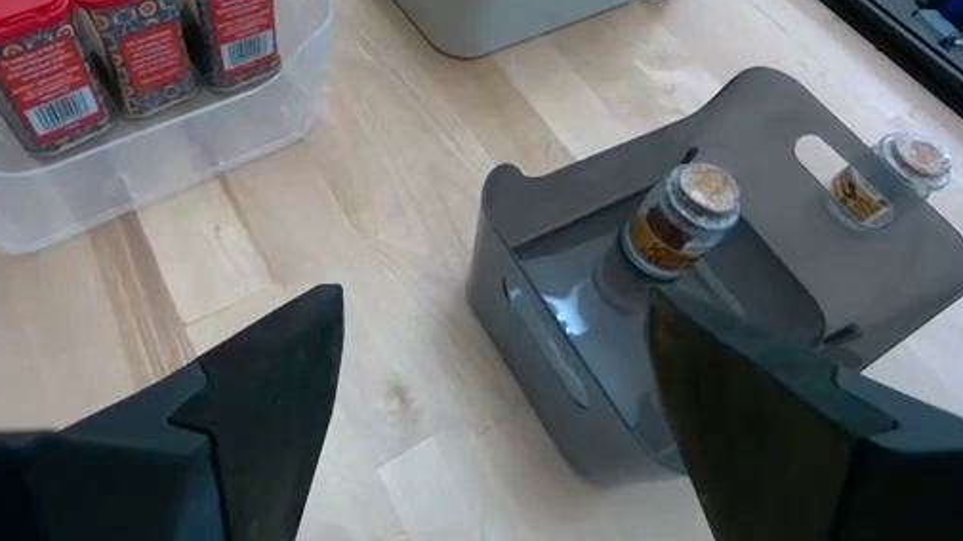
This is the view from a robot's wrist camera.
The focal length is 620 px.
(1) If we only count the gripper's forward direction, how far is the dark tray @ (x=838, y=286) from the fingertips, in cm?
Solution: Around 19.0 centimetres forward.
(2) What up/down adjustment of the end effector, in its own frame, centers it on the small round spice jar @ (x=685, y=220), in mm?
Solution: Shift 55 millimetres down.
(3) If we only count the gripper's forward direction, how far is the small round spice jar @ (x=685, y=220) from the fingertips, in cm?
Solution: Around 17.6 centimetres forward.
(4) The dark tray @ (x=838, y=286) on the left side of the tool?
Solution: no
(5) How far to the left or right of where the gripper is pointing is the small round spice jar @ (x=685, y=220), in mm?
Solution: Estimate: 106 millimetres right.
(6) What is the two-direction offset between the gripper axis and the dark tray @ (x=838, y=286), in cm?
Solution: Shift 19.8 centimetres right and 9.8 centimetres down.
